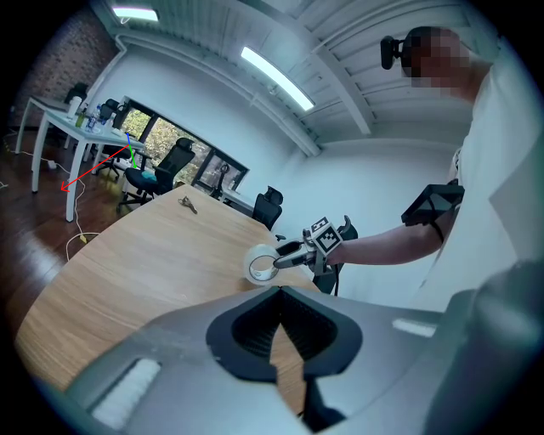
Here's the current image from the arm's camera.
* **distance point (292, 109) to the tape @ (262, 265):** 3.08 metres.
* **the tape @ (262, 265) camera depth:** 0.49 metres.
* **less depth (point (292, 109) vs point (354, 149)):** Point (354, 149).
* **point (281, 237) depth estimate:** 1.83 metres.
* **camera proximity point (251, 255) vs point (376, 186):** Point (251, 255).
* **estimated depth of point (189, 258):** 0.28 metres.
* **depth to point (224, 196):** 1.83 metres.
